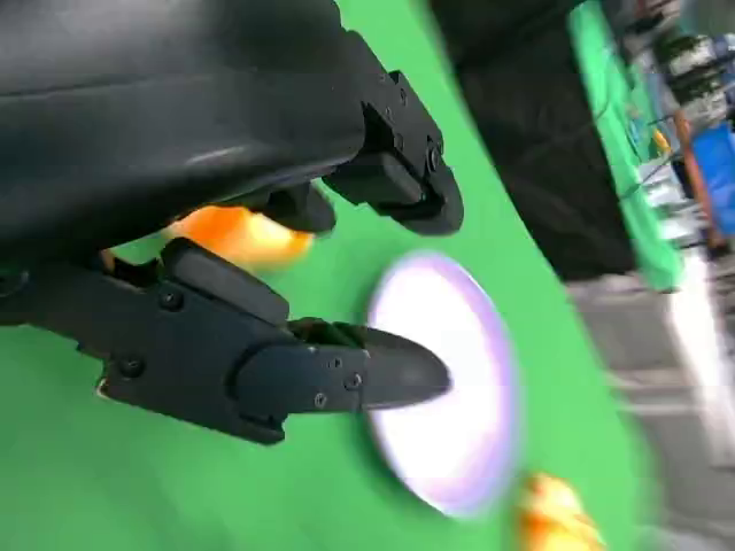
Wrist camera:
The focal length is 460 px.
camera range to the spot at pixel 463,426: 384 millimetres
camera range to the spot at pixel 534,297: 578 millimetres
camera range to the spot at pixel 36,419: 172 millimetres
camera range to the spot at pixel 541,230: 1111 millimetres
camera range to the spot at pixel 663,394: 1430 millimetres
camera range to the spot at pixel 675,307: 1219 millimetres
